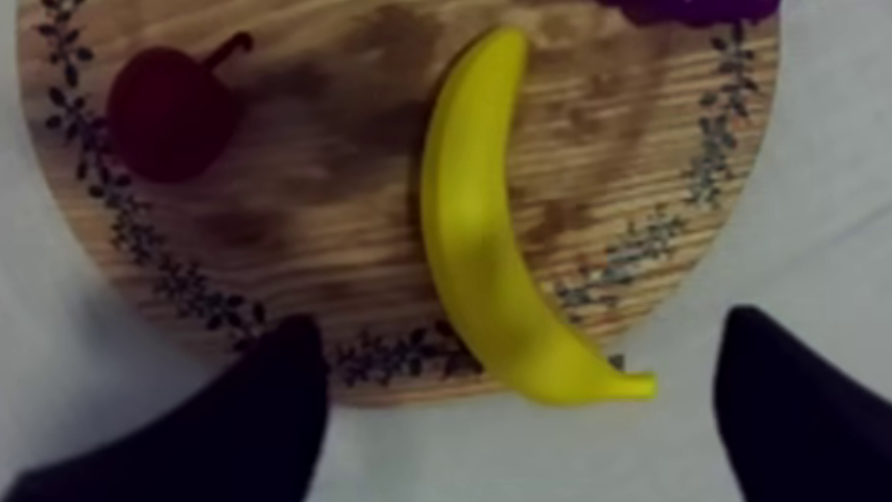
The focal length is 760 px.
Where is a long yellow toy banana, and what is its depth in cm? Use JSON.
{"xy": [481, 225], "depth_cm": 27.8}
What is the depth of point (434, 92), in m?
0.31
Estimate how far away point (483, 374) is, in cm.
30.8
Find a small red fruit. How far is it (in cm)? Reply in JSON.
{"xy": [168, 114], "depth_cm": 24.8}
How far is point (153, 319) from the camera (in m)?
0.28
